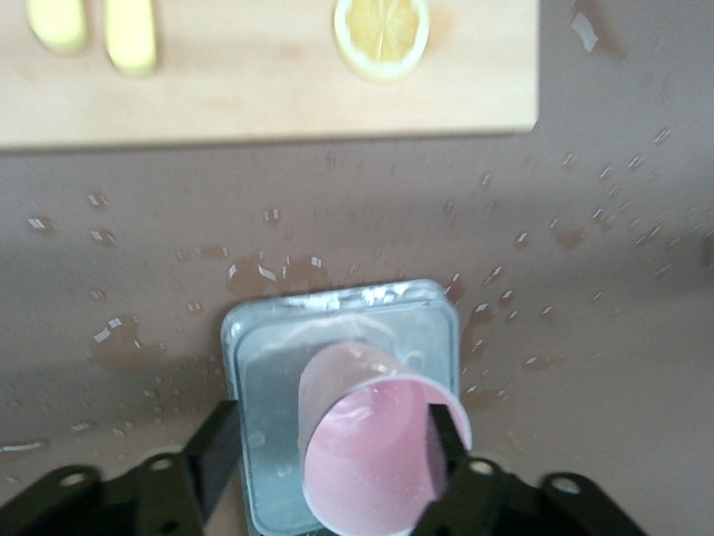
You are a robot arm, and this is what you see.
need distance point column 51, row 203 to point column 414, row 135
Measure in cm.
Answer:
Approximately 21.9 cm.
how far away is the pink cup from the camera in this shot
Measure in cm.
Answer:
Approximately 24.4 cm.
